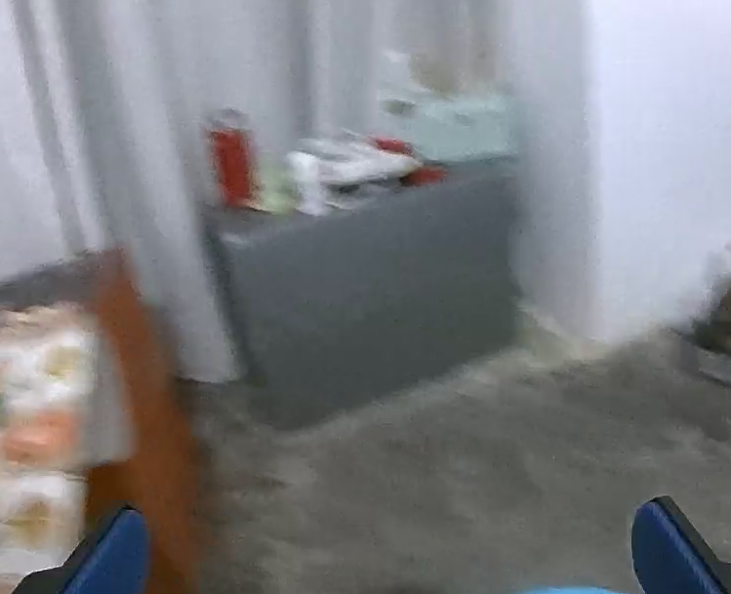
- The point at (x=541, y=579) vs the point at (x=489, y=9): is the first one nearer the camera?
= Yes
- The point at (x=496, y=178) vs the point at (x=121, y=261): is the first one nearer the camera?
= No
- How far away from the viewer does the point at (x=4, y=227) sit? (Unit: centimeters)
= 105.4
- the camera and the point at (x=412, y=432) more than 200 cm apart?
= No
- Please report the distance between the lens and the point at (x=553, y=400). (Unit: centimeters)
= 107.5
